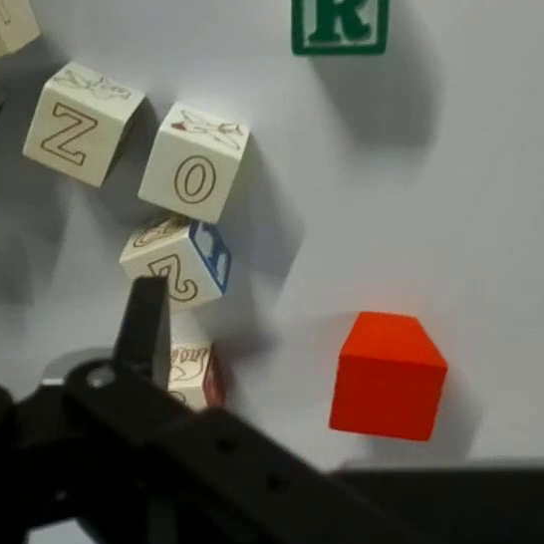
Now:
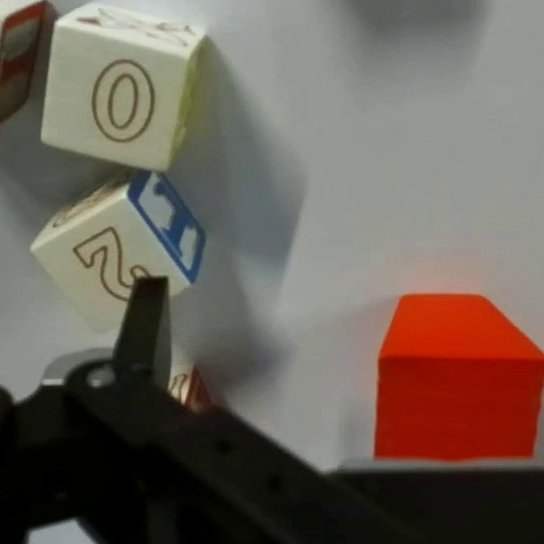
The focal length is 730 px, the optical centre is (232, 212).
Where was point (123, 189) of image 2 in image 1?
[185, 230]
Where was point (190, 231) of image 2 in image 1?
[223, 256]
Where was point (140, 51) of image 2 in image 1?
[210, 152]
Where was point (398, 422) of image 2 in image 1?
[346, 403]
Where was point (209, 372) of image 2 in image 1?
[223, 349]
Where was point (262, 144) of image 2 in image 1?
[278, 203]
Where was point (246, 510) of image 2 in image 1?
on the gripper
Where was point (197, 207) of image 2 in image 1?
[228, 239]
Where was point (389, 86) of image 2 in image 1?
[367, 177]
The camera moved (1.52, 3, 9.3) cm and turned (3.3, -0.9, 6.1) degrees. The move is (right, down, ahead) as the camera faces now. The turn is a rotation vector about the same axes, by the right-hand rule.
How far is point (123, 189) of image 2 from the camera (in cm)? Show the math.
In image 1: (185, 230)
Lens distortion: small
With the camera's turn undone = (185, 230) rotated by (-3.3, 0.9, -6.1) degrees = (201, 276)
Disparity in y = 276 - 189 = 87 px
Pixels from centre = 276 - 212 = 64 px
Depth = (focal length × move down - pixels from centre × move ahead) / disparity = (730 × 3 - 64 × 9.3) / 87 = (2190 - 595.2) / 87 = 1594.8 / 87 = 18.3 cm
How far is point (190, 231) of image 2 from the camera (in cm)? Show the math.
In image 1: (223, 256)
Lens distortion: small
With the camera's turn undone = (223, 256) rotated by (-3.3, 0.9, -6.1) degrees = (241, 298)
Disparity in y = 298 - 231 = 67 px
Pixels from centre = 298 - 212 = 86 px
Depth = (focal length × move down - pixels from centre × move ahead) / disparity = (730 × 3 - 86 × 9.3) / 67 = (2190 - 799.8) / 67 = 1390.2 / 67 = 20.7 cm
